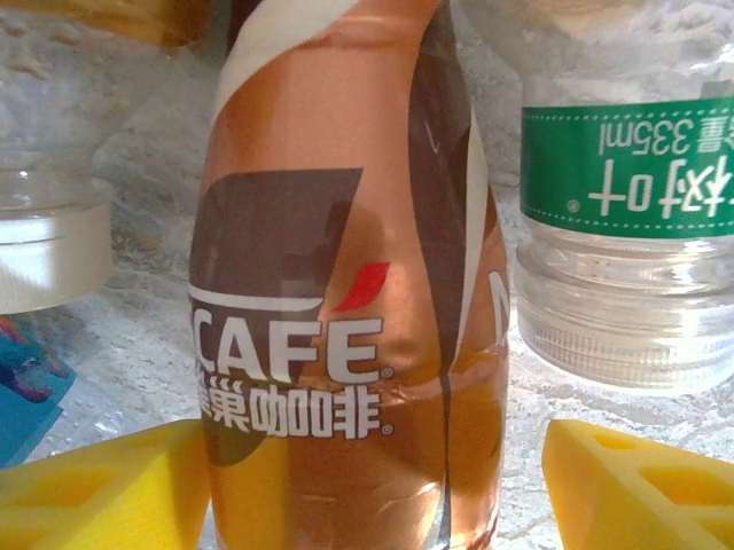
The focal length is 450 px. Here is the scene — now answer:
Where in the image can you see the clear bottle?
[619,299]

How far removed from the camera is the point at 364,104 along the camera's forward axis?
0.197 feet

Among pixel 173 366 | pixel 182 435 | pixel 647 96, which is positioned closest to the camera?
pixel 182 435

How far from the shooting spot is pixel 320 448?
6.3 centimetres

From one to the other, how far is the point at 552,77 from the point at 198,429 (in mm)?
105

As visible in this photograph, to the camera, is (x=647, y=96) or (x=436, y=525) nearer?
(x=436, y=525)

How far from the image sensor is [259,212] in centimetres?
6.1

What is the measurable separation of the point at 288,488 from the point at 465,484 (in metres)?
0.027

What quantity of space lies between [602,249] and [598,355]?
19 mm

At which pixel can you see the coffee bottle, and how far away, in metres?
[344,287], 0.060 metres

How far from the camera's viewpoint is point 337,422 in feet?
0.203

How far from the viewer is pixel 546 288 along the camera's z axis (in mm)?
81

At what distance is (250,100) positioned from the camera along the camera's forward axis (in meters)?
0.063

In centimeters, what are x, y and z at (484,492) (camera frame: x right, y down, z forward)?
(1.8, 3.4, 7.0)

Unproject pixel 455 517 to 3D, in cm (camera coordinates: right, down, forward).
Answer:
(1.3, 3.6, 6.7)

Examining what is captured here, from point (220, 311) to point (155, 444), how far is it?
32mm

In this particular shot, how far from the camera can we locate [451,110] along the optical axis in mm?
65

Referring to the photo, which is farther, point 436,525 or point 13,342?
point 13,342

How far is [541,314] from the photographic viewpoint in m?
0.083
